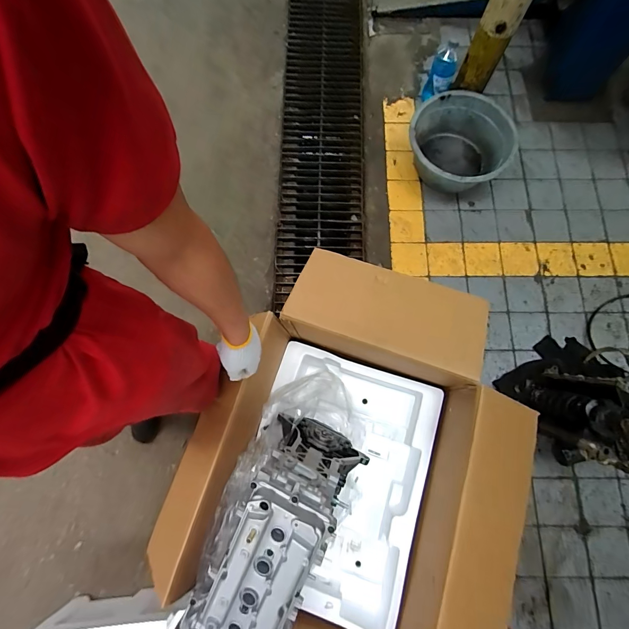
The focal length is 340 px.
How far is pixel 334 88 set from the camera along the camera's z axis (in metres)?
1.78

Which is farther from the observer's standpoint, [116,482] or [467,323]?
[116,482]

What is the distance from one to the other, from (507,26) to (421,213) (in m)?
0.75

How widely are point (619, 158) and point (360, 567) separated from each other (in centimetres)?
202.2

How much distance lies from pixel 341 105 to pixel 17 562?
2375 mm

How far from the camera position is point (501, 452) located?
2.862 feet

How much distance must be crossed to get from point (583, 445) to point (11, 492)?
1962 mm

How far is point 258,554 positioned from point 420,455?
585 millimetres

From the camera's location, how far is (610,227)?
1.47m

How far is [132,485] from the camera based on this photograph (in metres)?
1.27

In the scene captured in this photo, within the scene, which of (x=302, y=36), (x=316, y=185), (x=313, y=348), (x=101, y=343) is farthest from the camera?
(x=302, y=36)

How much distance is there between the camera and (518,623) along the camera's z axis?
3.694ft

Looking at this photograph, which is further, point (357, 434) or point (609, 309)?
point (609, 309)

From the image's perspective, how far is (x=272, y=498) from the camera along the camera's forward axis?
0.68 metres

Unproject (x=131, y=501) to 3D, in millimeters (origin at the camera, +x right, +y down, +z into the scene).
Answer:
(-668, 684, 1246)

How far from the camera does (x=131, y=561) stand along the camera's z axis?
3.835 ft

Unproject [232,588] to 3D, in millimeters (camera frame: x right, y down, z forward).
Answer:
(-158, 525, 653)

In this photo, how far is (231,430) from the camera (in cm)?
97.8

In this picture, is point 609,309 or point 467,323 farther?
point 609,309

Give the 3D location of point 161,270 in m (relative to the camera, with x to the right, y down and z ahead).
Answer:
(-0.178, -0.051, 0.397)

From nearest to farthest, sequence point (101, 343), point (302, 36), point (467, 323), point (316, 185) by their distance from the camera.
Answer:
1. point (101, 343)
2. point (467, 323)
3. point (316, 185)
4. point (302, 36)

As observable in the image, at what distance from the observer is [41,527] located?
1.25 meters

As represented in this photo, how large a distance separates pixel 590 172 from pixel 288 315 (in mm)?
1579
